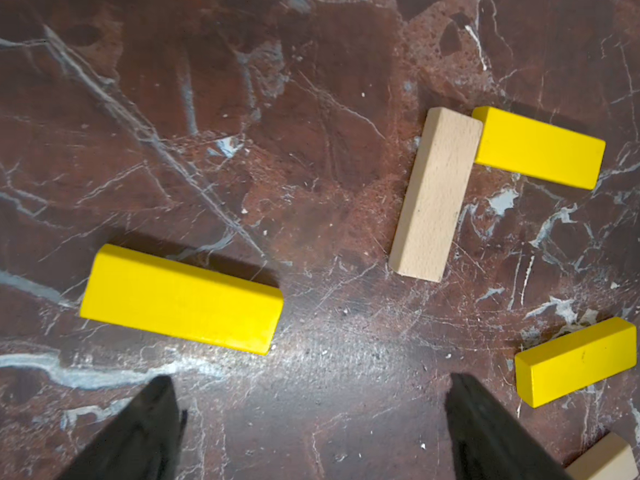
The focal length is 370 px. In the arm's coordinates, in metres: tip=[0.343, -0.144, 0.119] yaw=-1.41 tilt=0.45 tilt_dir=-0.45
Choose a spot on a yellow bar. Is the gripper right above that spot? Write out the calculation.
Yellow bar: at (148, 293)
Going straight down, the gripper lands at: (259, 263)
Error right in the picture ≈ -0.053 m
Error up in the picture ≈ -0.005 m
Picture right, in the arm's axes = (cos(yaw), sin(yaw)) = (cos(-1.41), sin(-1.41)) = (0.160, -0.987)
Picture up, in the arm's axes = (-sin(yaw), cos(yaw)) = (0.987, 0.160)
Move = error right * picture right + error up * picture up = -0.053 * (0.160, -0.987) + (-0.005) * (0.987, 0.160) = (-0.013, 0.052) m
New position = tip + move = (0.343, -0.144) + (-0.013, 0.052) = (0.330, -0.092) m
Length of the move = sqrt((-0.013)^2 + 0.052^2) = 0.054 m
Lined up (within 0.02 m)? 0.054 >= 0.02, so no
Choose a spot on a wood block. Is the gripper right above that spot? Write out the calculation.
Wood block: at (437, 186)
Going straight down, the gripper lands at: (259, 263)
Error right in the picture ≈ 0.097 m
Error up in the picture ≈ 0.038 m
Picture right, in the arm's axes = (cos(yaw), sin(yaw)) = (cos(-1.41), sin(-1.41)) = (0.160, -0.987)
Picture up, in the arm's axes = (-sin(yaw), cos(yaw)) = (0.987, 0.160)
Move = error right * picture right + error up * picture up = 0.097 * (0.160, -0.987) + 0.038 * (0.987, 0.160) = (0.053, -0.090) m
New position = tip + move = (0.343, -0.144) + (0.053, -0.090) = (0.396, -0.234) m
Length of the move = sqrt(0.053^2 + (-0.090)^2) = 0.104 m
Lined up (within 0.02 m)? 0.104 >= 0.02, so no
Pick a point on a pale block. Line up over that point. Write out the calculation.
Pale block: at (601, 471)
Going straight down, the gripper lands at: (259, 263)
Error right in the picture ≈ 0.243 m
Error up in the picture ≈ -0.162 m
Picture right, in the arm's axes = (cos(yaw), sin(yaw)) = (cos(-1.41), sin(-1.41)) = (0.160, -0.987)
Picture up, in the arm's axes = (-sin(yaw), cos(yaw)) = (0.987, 0.160)
Move = error right * picture right + error up * picture up = 0.243 * (0.160, -0.987) + (-0.162) * (0.987, 0.160) = (-0.121, -0.266) m
New position = tip + move = (0.343, -0.144) + (-0.121, -0.266) = (0.222, -0.410) m
Length of the move = sqrt((-0.121)^2 + (-0.266)^2) = 0.292 m
Lined up already (within 0.02 m)? 0.292 >= 0.02, so no
